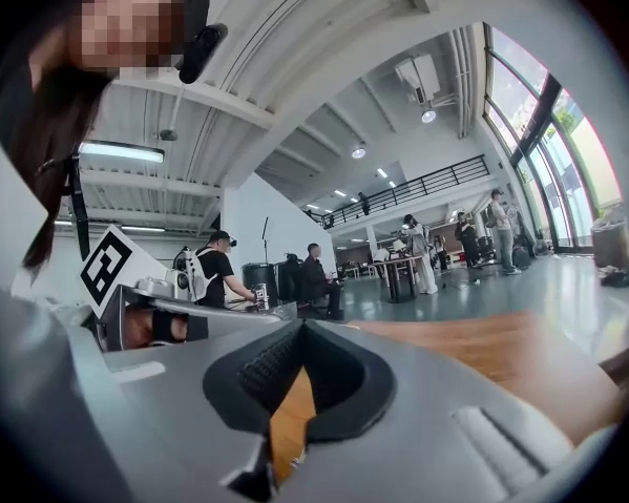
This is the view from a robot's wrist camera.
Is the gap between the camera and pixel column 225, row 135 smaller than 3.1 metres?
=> Yes.
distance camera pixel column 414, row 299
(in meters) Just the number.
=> 2.47
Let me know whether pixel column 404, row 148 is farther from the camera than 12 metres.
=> No.
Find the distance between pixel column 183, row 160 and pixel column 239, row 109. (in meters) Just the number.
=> 1.37
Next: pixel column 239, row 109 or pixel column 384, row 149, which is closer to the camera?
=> pixel column 239, row 109
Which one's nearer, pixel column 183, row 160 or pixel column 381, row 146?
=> pixel column 183, row 160
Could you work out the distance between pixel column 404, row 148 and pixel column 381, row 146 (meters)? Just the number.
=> 0.96
